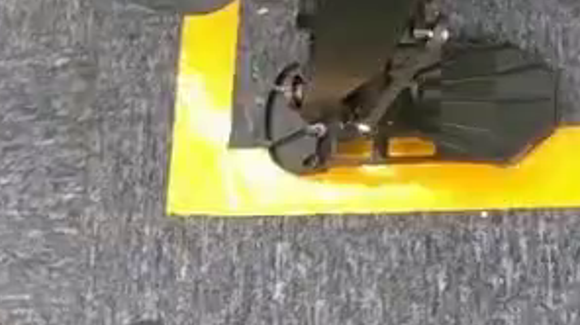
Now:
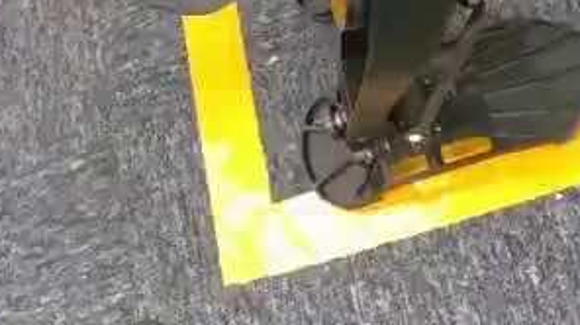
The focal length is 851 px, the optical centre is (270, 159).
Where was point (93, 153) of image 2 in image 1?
[77, 55]
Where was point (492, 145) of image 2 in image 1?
[436, 151]
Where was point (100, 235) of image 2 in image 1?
[67, 135]
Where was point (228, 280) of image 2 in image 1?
[170, 209]
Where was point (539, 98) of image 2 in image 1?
[491, 119]
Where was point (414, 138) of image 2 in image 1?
[363, 127]
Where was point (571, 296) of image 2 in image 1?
[468, 309]
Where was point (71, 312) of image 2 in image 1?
[24, 199]
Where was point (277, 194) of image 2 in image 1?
[234, 141]
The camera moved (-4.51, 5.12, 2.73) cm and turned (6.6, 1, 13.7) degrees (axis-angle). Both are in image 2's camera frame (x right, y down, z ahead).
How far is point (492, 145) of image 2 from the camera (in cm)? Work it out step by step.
In image 1: (436, 151)
Lens distortion: small
With the camera's turn undone = (436, 151) rotated by (-6.6, -1, -13.7) degrees = (426, 211)
Parallax in x = 426 - 492 = -66 px
Pixels from centre = 426 - 270 = 156 px
Depth = (focal length * move right - pixels from centre * move ahead) / parallax = (851 * (-4.51) - 156 * 2.73) / (-66) = (-3838.01 - 425.88) / (-66) = -4263.89 / (-66) = 64.6 cm
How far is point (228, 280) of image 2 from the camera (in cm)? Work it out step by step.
In image 1: (170, 209)
Lens distortion: small
With the camera's turn undone = (170, 209) rotated by (-6.6, -1, -13.7) degrees = (180, 332)
Parallax in y = 332 - 280 = 52 px
Pixels from centre = 332 - 159 = 173 px
Depth = (focal length * move down - pixels from centre * move ahead) / parallax = (851 * 5.12 - 173 * 2.73) / 52 = (4357.12 - 472.29) / 52 = 3884.83 / 52 = 74.7 cm
